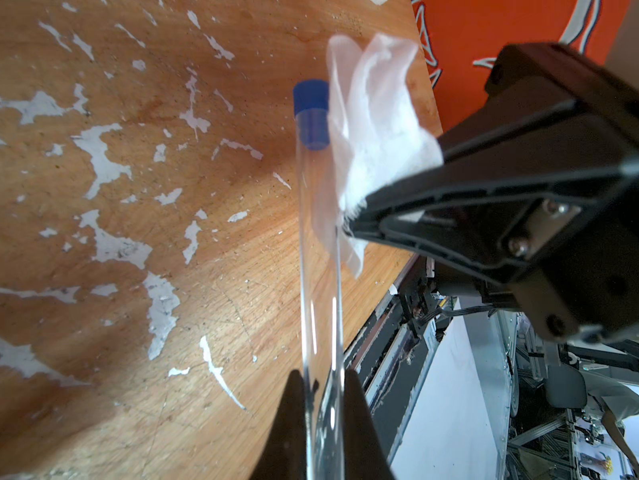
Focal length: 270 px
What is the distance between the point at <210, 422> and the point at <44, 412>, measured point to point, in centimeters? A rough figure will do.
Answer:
7
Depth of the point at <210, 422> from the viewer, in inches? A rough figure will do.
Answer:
6
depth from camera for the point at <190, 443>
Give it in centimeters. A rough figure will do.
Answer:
14
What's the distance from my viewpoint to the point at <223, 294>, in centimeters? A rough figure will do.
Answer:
16
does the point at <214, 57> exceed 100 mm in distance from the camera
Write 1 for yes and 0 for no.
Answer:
1
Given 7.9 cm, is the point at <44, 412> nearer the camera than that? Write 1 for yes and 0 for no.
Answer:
0
